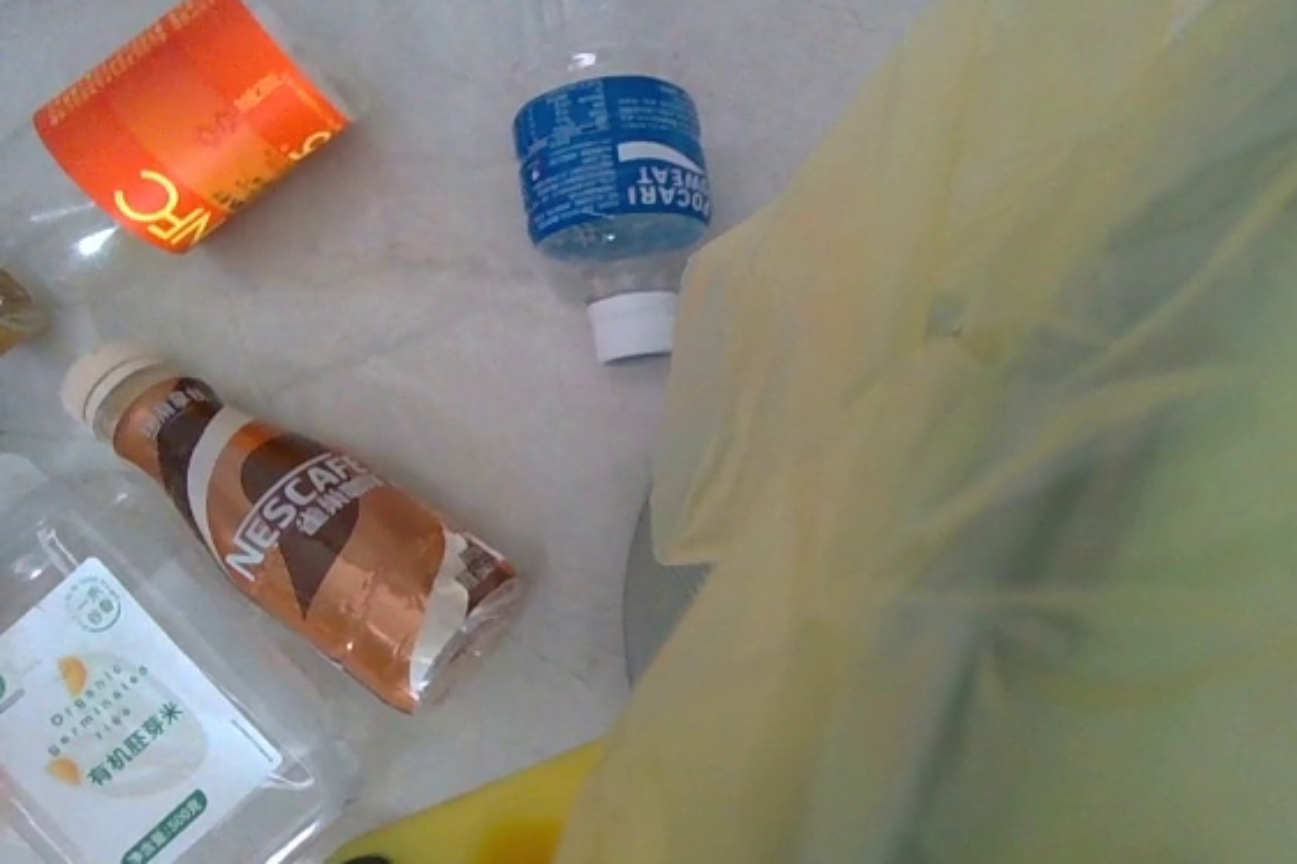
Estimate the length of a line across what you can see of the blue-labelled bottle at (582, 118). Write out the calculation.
Actual span ~ 5.9 cm
Opposite edges: (514, 130), (690, 101)
Span in pixels = sqrt((690 - 514)**2 + (130 - 101)**2) = 178 px
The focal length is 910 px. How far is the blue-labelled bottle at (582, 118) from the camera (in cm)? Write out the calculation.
Depth = focal length * actual span / span in pixels = 910 * 5.9 / 178 = 30.2 cm
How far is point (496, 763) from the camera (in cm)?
33.2
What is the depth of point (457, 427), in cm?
33.9
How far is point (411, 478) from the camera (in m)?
0.336
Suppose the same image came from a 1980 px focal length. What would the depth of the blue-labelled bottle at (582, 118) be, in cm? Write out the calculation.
Depth = focal length * actual span / span in pixels = 1980 * 5.9 / 178 = 65.6 cm
